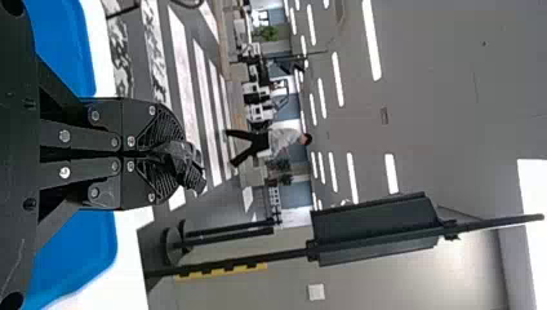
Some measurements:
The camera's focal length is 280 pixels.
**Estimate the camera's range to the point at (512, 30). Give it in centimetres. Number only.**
183.7

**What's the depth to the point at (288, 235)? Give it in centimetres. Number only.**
247.3

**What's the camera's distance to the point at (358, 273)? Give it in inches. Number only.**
85.8

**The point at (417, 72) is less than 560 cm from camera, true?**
Yes

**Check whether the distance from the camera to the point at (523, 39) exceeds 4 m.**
No

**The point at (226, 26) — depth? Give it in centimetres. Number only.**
714.2

